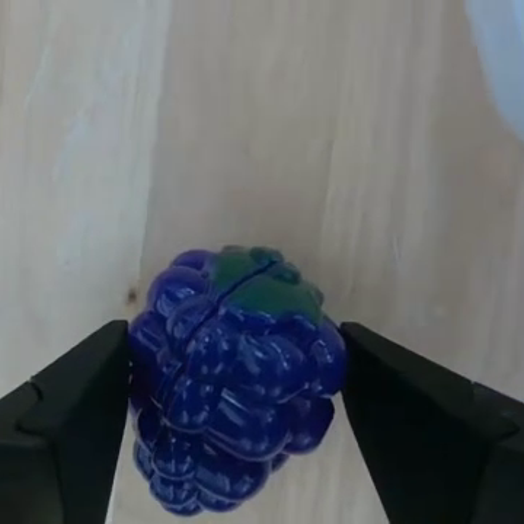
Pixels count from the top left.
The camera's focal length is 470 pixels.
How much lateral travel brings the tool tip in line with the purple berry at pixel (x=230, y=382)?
left by 0.4cm
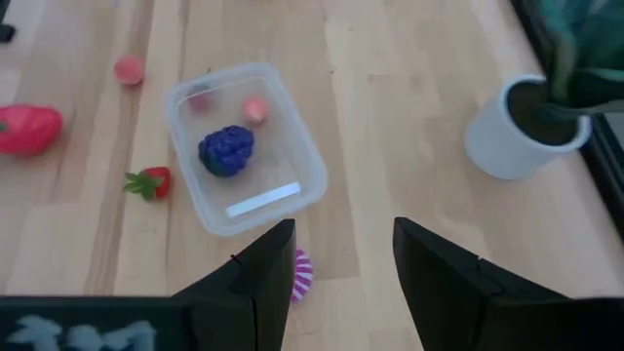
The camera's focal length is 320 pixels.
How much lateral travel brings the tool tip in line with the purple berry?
left by 9.5cm
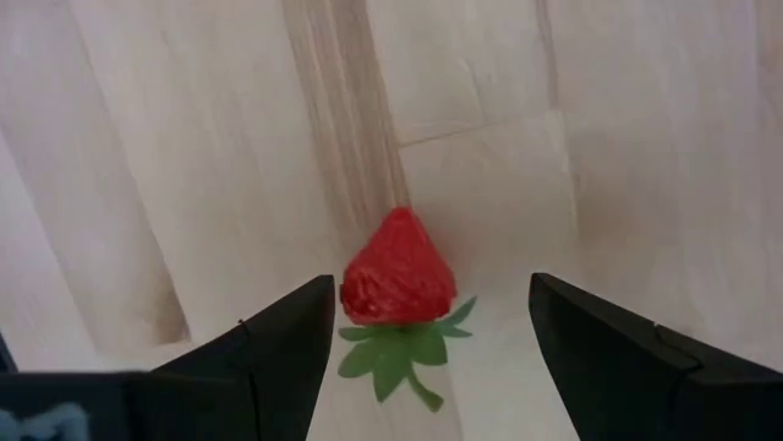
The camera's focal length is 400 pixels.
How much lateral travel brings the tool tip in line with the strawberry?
left by 1.0cm
